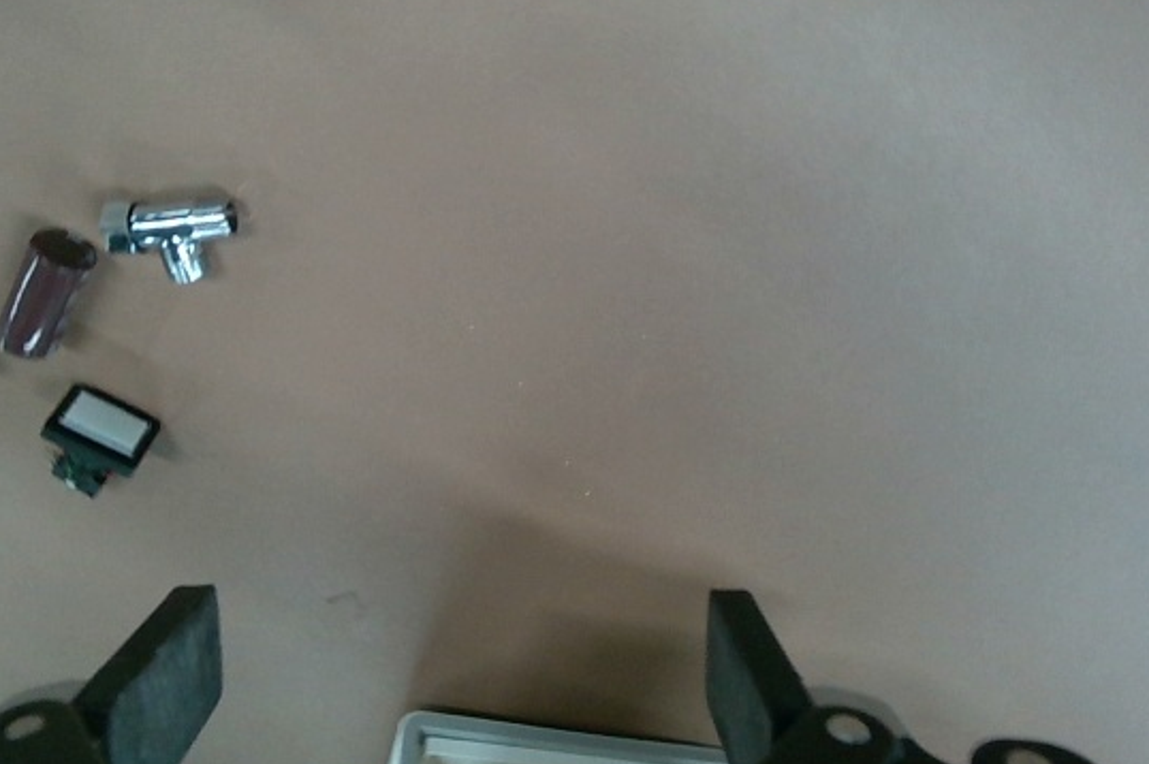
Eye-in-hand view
[request] How long would a straight line from the chrome fitting @ (176, 229) to the brown cylinder @ (41, 293) be, in cm? Return JSON.
[reply] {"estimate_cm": 7.3}
[request] Report the depth value at the chrome fitting @ (176, 229). Report lengths in cm. Return JSON.
[reply] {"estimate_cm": 37.7}
[request] Please tell me the depth of the brown cylinder @ (41, 293) as seen from the camera. Report lengths in cm. Return JSON.
[reply] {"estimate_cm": 38.5}
[request] Quick question, how long is the brown cylinder @ (41, 293), in cm? Return JSON.
[reply] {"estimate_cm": 6.7}
[request] From this vantage point, how far off is the black switch @ (101, 434), in cm? Return JSON.
[reply] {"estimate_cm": 42.5}
